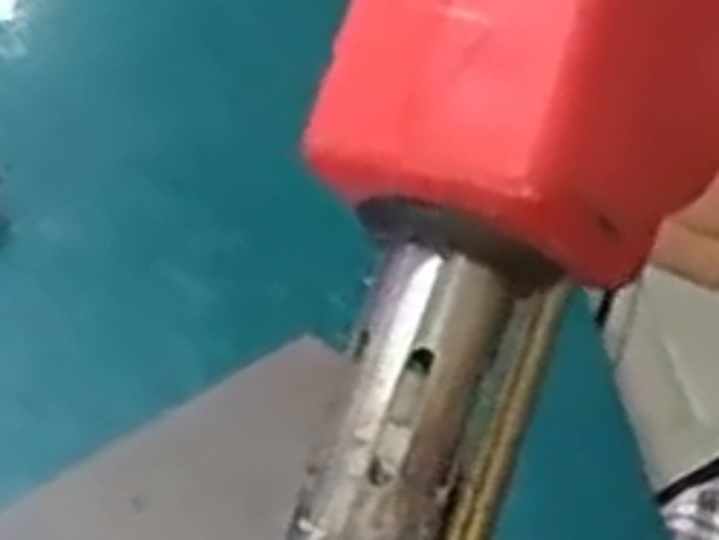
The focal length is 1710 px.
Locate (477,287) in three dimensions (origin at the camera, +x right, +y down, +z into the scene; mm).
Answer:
(10, 2, 155)

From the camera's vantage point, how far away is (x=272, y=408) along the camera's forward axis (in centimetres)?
24.3

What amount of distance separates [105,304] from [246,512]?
73mm

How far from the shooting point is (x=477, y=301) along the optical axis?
15.5 centimetres

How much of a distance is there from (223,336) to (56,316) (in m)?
0.03

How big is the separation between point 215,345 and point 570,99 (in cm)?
14.7

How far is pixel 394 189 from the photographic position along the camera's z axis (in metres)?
0.15

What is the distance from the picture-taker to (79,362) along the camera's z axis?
0.28 meters

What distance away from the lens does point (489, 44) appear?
0.488 feet

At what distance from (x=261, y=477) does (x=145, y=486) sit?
0.02m

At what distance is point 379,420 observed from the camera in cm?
15.3

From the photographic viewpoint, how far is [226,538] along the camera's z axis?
221mm

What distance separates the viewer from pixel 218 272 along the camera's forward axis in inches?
11.54

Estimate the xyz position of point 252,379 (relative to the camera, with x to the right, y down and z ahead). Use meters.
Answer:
(-0.015, 0.016, 0.247)

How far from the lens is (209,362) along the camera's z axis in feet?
0.92

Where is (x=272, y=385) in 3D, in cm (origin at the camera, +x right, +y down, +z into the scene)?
(-1.3, 1.7, 24.8)
